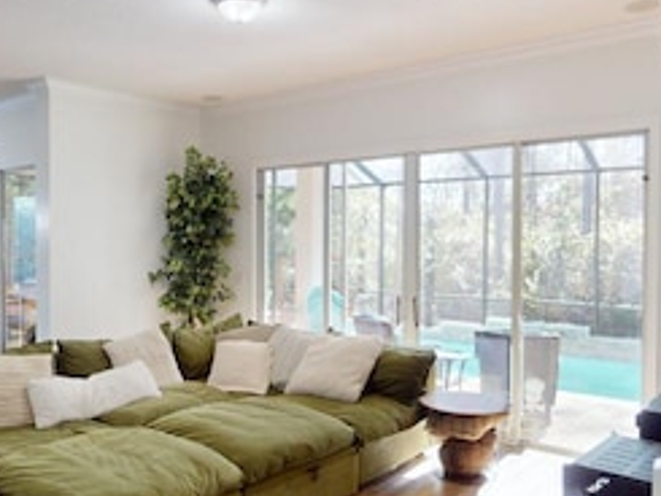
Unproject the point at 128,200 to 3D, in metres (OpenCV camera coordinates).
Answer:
(-1.70, -0.39, 5.58)

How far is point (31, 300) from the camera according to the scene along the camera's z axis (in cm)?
565

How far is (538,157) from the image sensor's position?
14.6 ft

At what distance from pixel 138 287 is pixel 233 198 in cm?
111

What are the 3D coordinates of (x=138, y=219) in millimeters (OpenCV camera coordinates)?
(-1637, -236, 5688)

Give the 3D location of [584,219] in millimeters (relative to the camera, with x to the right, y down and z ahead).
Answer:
(1536, -170, 4295)

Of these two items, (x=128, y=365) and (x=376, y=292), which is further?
(x=376, y=292)

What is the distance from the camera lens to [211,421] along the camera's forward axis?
3379 mm

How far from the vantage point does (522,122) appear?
4420 millimetres

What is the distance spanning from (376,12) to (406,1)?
205 mm

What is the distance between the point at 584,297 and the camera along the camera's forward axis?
4.29 meters

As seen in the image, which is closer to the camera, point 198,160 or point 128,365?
point 128,365

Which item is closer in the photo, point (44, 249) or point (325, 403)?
point (325, 403)

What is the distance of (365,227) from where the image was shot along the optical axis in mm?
5296

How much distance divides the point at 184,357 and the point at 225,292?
58.4 inches

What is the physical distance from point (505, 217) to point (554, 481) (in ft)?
5.43

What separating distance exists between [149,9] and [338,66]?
161 centimetres

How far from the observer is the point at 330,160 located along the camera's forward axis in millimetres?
5362

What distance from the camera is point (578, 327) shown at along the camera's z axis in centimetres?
433

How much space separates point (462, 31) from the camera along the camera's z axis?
13.1ft

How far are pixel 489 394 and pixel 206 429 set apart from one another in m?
1.81
